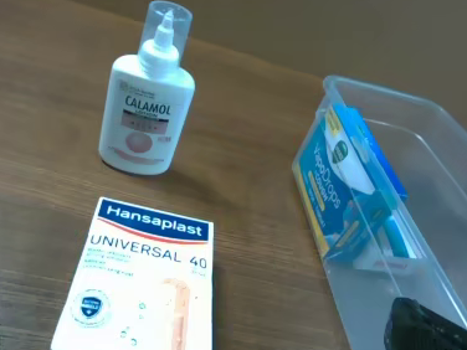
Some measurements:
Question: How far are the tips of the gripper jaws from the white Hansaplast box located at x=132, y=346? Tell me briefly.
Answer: Looks like 12.4 cm.

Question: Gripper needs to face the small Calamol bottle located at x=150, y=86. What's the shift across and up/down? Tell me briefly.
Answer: Jog 3.1 cm left and 0.3 cm up.

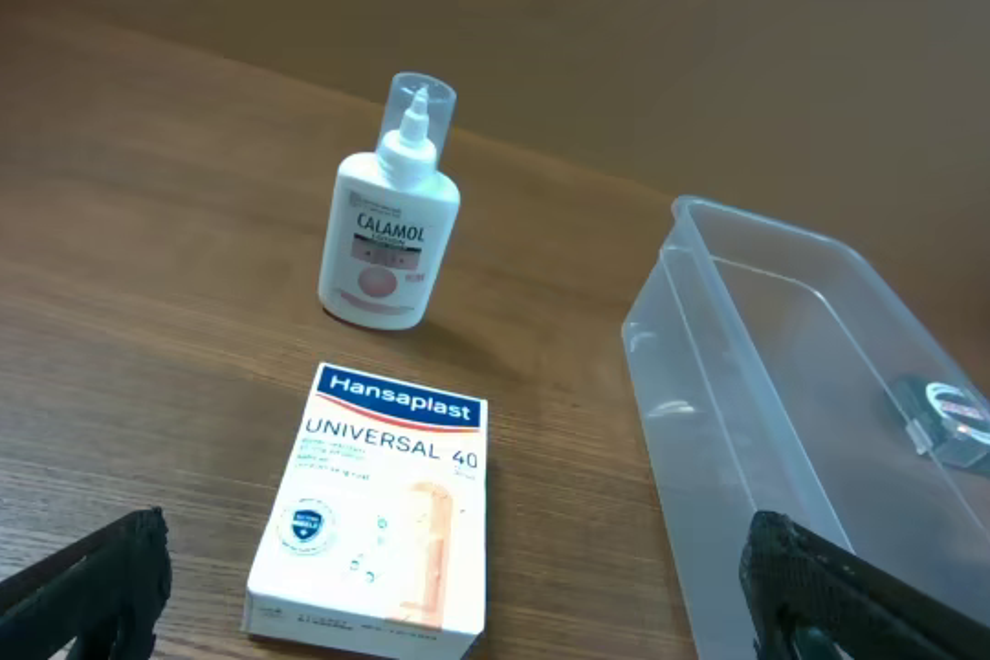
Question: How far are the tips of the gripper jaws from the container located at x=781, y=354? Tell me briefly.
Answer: Looks like 37.4 cm.

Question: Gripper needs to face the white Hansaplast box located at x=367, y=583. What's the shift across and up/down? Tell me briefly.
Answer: Jog 3.1 cm left and 9.5 cm down.

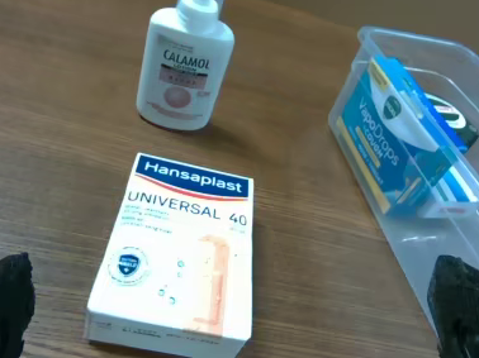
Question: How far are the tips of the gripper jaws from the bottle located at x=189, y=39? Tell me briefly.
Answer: Looks like 21.7 cm.

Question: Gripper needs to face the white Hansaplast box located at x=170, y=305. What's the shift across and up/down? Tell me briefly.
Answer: Jog 3.1 cm left and 9.5 cm down.

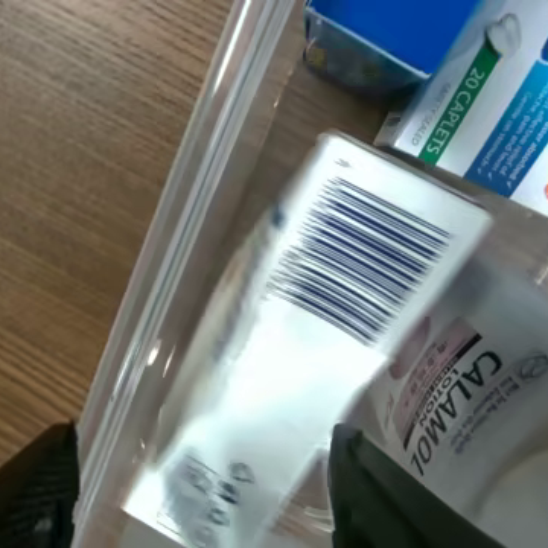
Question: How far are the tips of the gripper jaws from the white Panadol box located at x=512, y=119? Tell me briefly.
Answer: Looks like 11.4 cm.

